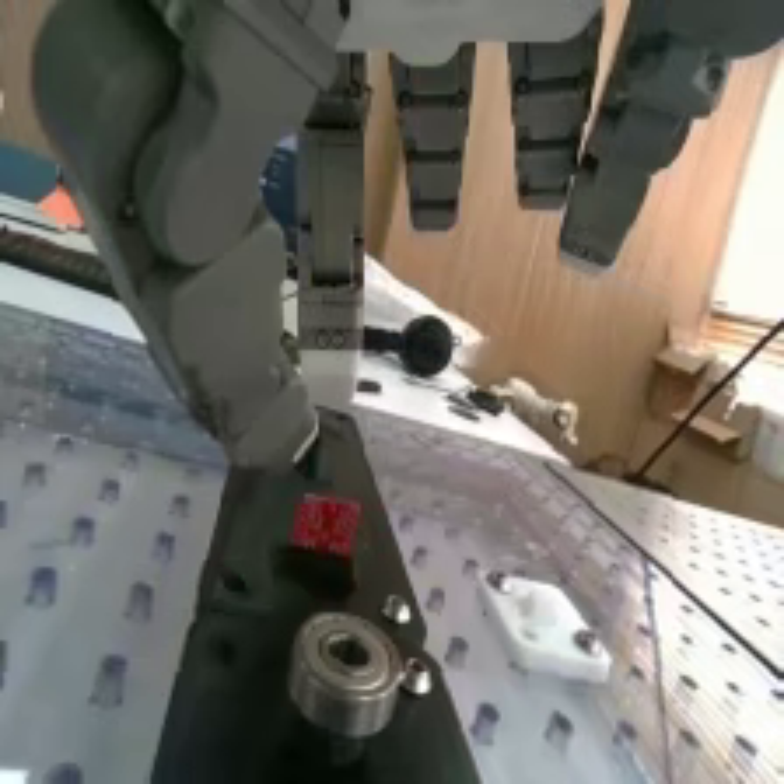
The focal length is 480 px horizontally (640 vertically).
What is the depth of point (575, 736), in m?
0.143
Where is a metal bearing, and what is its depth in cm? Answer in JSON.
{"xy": [344, 677], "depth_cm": 9.9}
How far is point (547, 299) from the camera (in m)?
2.886
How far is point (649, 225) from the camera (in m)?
2.997
